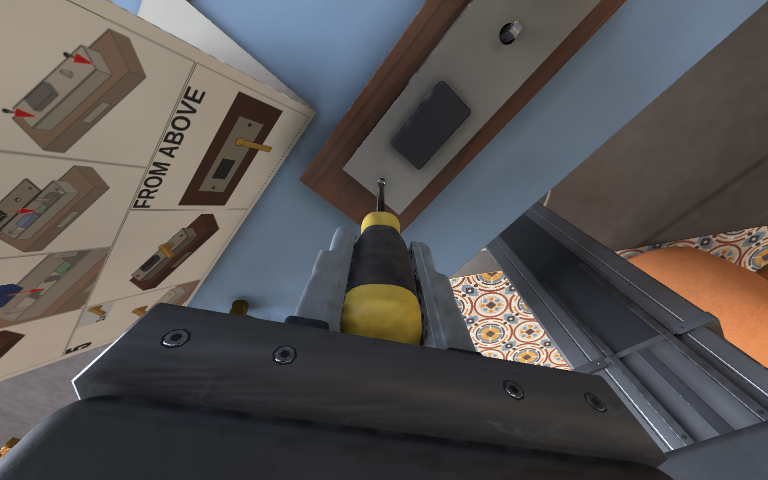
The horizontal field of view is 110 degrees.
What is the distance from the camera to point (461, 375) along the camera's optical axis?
6.1 centimetres

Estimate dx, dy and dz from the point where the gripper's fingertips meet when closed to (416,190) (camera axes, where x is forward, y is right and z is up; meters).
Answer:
(0.137, 0.036, 0.058)

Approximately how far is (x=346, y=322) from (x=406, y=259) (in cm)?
4.2

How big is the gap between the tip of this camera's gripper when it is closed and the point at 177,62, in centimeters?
19.7

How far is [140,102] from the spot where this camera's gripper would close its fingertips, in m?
0.205

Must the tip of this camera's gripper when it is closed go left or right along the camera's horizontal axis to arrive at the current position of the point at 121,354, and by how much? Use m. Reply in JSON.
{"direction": "left", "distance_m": 0.044}

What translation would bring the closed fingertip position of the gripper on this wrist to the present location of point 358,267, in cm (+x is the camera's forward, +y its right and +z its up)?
(-4.3, -0.8, -0.6)

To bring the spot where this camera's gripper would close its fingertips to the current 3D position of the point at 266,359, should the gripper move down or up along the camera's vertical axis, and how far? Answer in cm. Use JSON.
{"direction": "down", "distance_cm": 1.8}

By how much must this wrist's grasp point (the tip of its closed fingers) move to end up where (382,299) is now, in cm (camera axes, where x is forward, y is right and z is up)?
(-6.2, 0.2, -1.4)

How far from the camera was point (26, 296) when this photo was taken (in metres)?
0.246

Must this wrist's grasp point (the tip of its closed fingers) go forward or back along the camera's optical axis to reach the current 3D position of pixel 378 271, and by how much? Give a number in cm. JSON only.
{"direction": "back", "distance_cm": 4.7}

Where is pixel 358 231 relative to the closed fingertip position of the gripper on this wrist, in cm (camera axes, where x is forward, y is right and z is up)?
(24.9, -3.5, 1.8)

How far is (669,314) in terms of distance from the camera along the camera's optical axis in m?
0.440

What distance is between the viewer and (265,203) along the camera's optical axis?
1.250 feet

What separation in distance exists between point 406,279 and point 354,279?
0.020 metres

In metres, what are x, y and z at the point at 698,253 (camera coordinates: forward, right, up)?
(1.248, 1.435, -0.062)

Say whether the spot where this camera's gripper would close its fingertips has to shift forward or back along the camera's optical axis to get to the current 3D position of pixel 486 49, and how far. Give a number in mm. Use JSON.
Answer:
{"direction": "forward", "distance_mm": 81}

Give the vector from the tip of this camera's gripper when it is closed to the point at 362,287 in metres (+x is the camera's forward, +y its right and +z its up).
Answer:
(-0.056, -0.006, -0.011)

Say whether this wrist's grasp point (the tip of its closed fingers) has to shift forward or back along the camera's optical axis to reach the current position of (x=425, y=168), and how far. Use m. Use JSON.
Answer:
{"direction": "forward", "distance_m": 0.127}

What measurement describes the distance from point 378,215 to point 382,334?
0.090 metres
